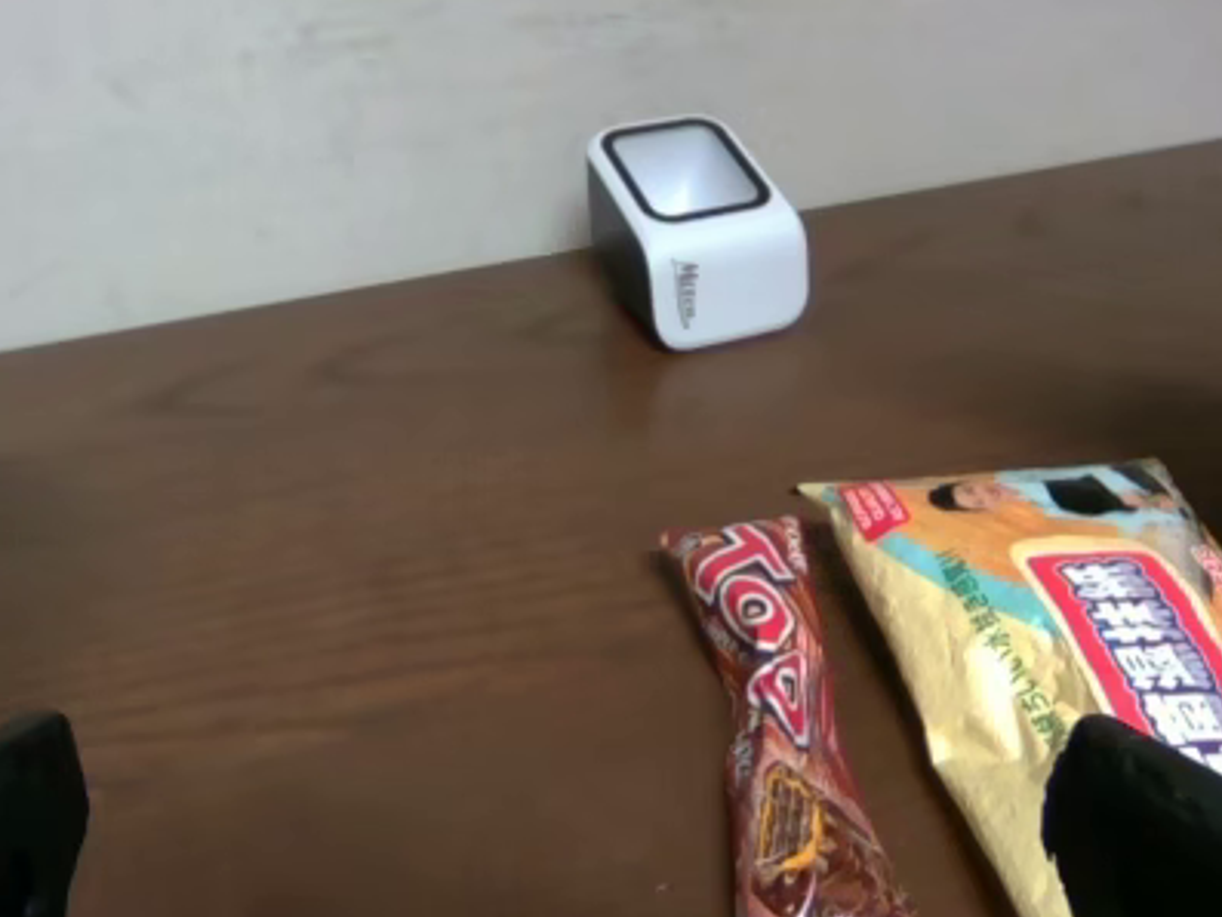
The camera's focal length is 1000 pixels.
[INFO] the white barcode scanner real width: 10.7 centimeters
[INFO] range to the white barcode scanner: 50.1 centimeters
